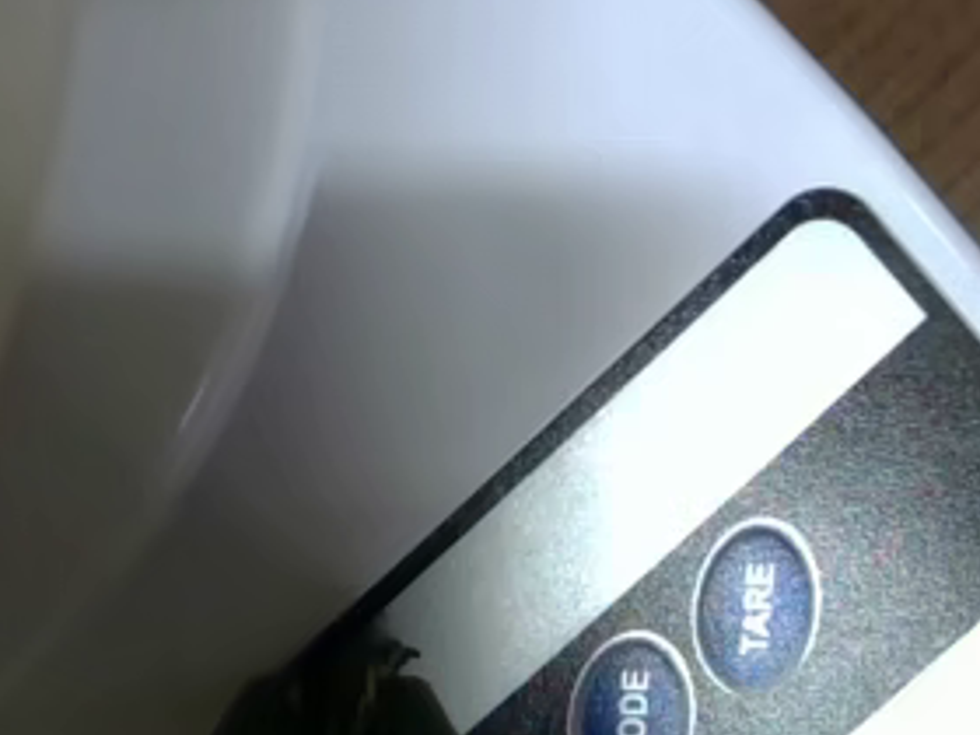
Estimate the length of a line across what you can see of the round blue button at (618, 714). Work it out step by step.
Physical size ≈ 1.0 cm
Opposite edges: (572, 711), (691, 720)
Size in the image = √((691 - 572)² + (720 - 711)²) = 119 px
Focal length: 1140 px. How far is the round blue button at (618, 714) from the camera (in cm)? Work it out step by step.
Depth = focal length × physical size / size in the image = 1140 × 1.0 / 119 = 9.6 cm
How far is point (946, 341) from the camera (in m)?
0.095
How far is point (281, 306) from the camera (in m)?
0.094
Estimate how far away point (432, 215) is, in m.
0.093
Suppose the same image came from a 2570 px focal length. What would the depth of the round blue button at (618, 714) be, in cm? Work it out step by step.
Depth = focal length × physical size / size in the image = 2570 × 1.0 / 119 = 21.6 cm
